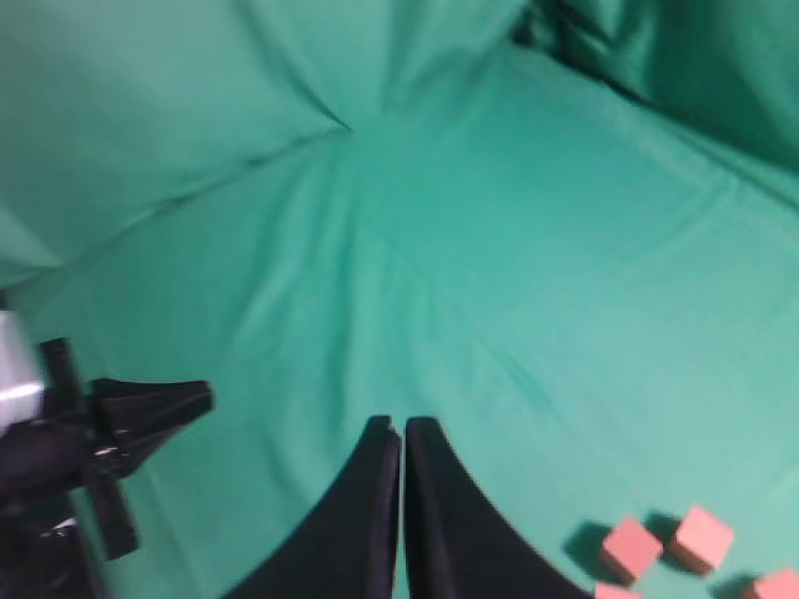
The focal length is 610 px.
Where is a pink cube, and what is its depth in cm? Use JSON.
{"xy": [631, 548], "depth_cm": 43.2}
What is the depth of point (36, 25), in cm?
51.1
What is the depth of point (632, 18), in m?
0.741
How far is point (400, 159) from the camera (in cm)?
77.8
